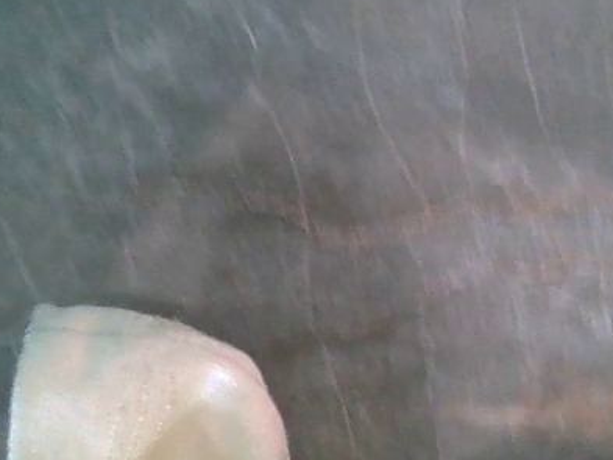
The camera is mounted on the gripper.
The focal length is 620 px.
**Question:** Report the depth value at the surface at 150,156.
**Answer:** 9.3cm

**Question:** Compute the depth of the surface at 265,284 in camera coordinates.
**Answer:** 9.5cm

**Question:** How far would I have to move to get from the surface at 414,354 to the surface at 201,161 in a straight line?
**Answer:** 4.4cm

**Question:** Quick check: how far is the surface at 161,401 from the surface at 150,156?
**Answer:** 3.7cm

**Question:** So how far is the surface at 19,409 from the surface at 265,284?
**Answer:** 4.3cm

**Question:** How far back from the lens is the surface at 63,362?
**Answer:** 9.1cm

